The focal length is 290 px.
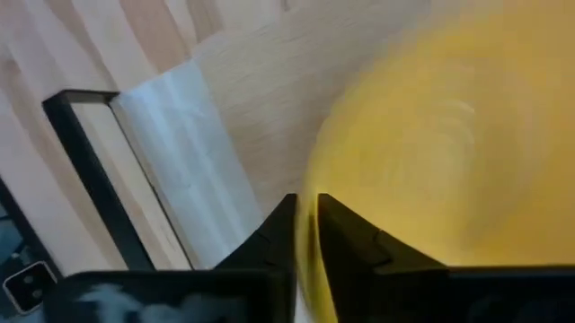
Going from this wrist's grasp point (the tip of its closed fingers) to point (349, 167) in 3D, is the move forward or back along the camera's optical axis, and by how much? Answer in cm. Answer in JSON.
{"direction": "forward", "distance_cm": 2.5}

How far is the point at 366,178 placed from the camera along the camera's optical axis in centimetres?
13.3

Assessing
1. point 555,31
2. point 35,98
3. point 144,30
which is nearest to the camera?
point 555,31

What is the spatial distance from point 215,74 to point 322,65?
50mm

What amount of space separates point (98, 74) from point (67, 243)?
20.4cm

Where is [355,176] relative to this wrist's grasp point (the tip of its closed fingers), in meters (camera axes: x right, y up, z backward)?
(0.021, 0.012, -0.025)

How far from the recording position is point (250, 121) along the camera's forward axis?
14.0 cm

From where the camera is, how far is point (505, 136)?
126 millimetres

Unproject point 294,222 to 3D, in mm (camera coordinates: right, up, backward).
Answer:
(2, -17, -81)

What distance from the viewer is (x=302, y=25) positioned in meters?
0.128

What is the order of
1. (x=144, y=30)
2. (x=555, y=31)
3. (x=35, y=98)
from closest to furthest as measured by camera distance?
1. (x=555, y=31)
2. (x=144, y=30)
3. (x=35, y=98)

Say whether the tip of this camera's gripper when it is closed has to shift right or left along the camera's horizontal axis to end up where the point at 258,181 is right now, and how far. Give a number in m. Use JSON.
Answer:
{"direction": "left", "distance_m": 0.024}

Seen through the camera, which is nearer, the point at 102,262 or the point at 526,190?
the point at 526,190

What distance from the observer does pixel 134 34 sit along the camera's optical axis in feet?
0.945

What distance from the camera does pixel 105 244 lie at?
1.105 feet

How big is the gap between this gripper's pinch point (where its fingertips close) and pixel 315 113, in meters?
0.048

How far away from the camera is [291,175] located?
0.468 feet

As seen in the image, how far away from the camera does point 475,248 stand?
5.24 inches

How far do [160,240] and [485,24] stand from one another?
17.3 cm

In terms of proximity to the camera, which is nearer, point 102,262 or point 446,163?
point 446,163

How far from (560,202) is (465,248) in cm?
4.2

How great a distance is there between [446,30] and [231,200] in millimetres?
122

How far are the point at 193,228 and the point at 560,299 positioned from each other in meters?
0.145

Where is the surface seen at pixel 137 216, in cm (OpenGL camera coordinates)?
(-6.7, -2.5, -13.0)

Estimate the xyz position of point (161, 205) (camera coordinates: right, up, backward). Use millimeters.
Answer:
(-66, -24, -154)

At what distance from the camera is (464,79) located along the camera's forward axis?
12.2 centimetres

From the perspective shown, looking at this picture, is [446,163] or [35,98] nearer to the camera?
[446,163]
